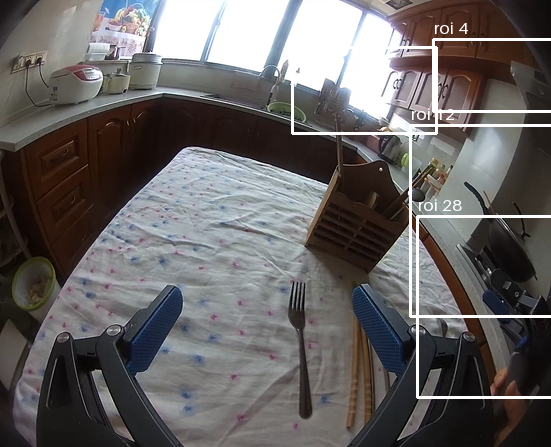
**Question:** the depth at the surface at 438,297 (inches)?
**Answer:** About 14.3 inches from the camera.

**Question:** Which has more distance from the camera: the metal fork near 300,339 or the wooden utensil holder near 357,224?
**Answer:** the wooden utensil holder

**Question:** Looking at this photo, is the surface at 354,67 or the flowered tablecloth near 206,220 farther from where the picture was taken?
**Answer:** It's the surface at 354,67.

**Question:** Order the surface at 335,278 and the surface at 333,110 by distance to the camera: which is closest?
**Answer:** The surface at 335,278 is in front.

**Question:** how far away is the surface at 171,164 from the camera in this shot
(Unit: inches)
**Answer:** Its depth is about 18.5 inches.

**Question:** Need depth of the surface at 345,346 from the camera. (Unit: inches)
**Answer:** The depth is 9.1 inches.

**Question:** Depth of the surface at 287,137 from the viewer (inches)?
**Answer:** Maybe 52.6 inches.

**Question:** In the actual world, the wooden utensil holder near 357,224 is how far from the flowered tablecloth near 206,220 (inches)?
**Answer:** Around 9.9 inches.

